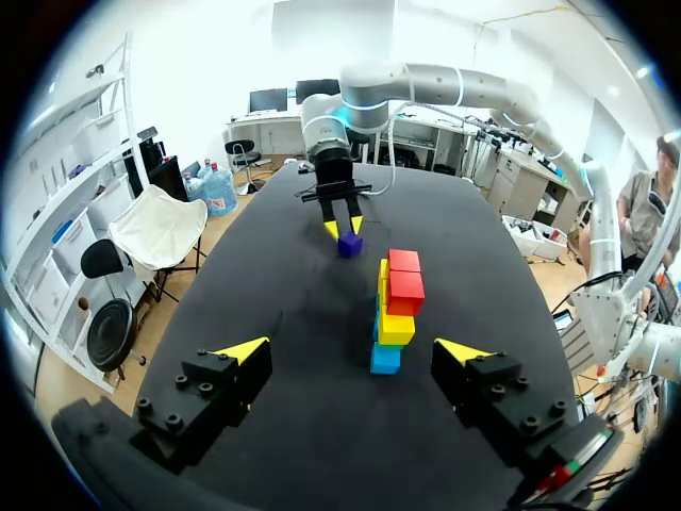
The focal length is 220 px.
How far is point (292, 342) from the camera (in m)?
0.273
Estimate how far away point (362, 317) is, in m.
0.308
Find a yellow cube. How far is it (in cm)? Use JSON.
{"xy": [396, 329], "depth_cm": 19.6}
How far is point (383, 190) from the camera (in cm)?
55.2
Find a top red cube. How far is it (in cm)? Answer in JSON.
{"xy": [400, 260], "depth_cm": 22.3}
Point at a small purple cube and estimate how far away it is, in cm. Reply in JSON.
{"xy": [348, 242], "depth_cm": 37.9}
